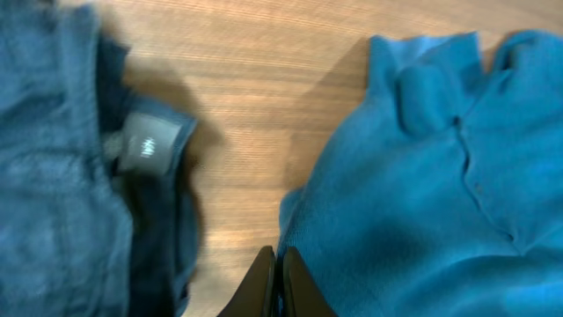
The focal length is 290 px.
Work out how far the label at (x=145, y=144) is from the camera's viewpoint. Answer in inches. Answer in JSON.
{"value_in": 6.7}

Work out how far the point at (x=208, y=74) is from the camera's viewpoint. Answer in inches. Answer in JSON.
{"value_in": 9.5}

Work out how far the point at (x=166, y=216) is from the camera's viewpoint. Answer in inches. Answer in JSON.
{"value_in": 7.5}

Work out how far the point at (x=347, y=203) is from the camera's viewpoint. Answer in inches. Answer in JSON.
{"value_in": 10.1}

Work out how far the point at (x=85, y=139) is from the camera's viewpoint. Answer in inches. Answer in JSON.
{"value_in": 5.1}

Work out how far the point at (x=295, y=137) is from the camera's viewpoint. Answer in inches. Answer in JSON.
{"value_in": 10.3}

